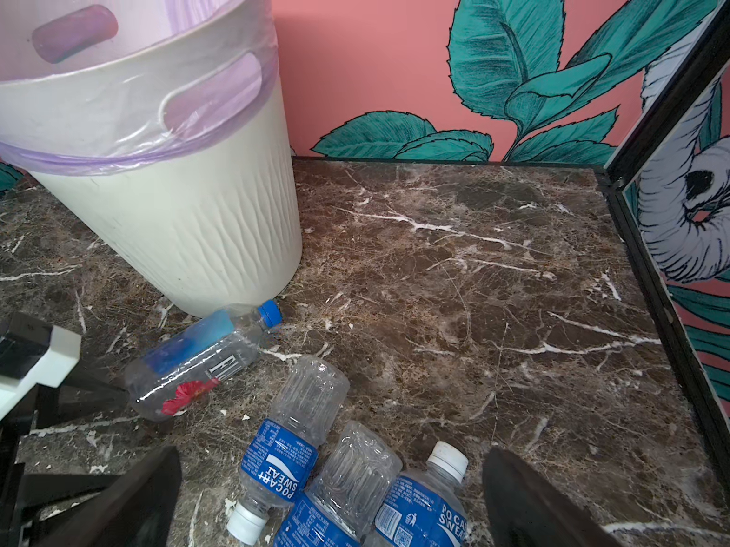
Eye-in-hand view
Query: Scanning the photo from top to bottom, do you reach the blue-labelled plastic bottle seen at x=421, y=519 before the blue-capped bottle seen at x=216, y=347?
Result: No.
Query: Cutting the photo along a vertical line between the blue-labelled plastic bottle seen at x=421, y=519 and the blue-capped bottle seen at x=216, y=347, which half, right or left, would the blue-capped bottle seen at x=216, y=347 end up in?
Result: Left.
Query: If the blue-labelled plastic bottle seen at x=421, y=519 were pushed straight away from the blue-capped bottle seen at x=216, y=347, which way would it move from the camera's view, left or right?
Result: Right.
